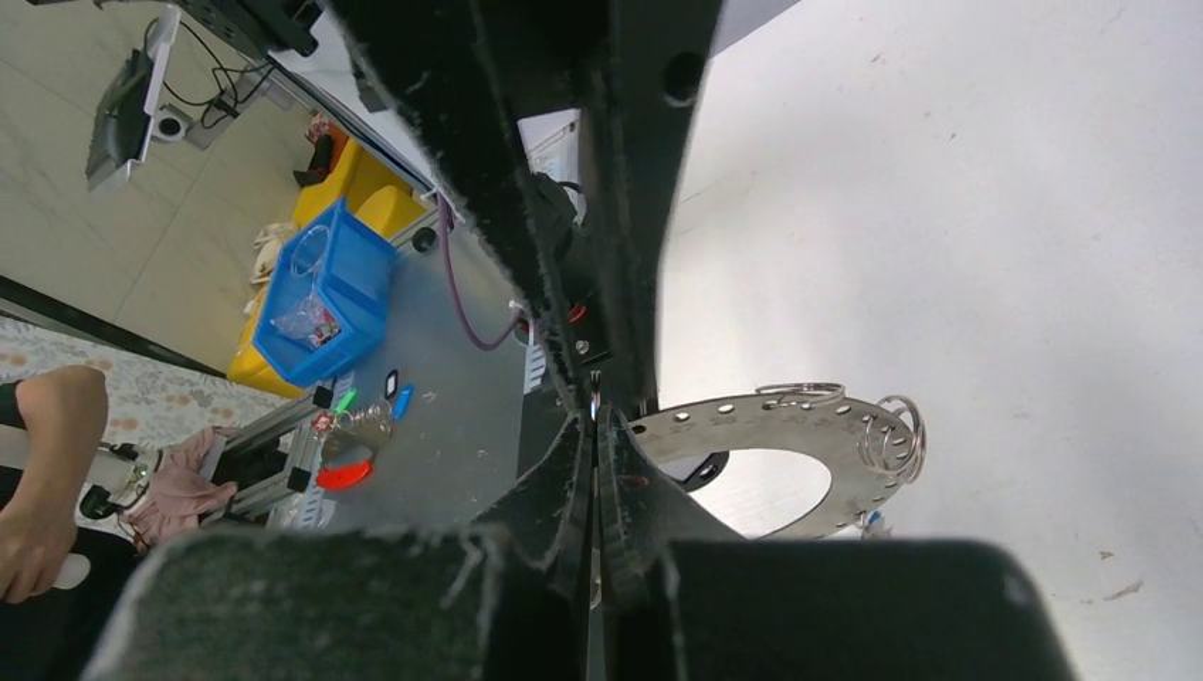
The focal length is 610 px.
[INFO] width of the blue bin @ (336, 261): 24.2 cm
